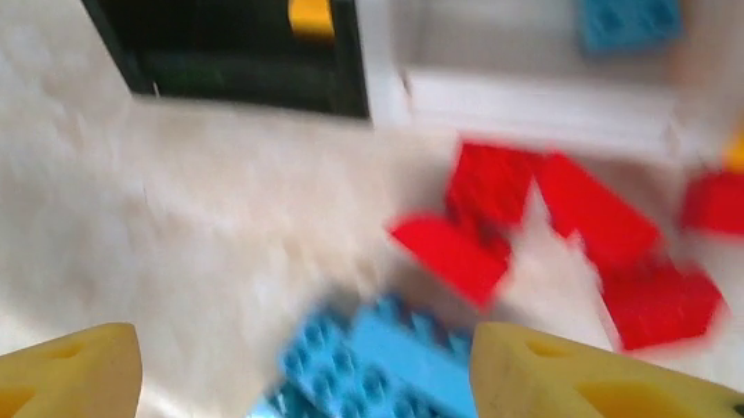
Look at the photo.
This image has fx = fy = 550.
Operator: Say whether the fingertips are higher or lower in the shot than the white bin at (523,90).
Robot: The fingertips are lower in the shot.
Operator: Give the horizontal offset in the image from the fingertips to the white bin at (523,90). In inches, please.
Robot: Looks like 3 in right.
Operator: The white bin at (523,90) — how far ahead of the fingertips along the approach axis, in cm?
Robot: The white bin at (523,90) is 11 cm ahead.
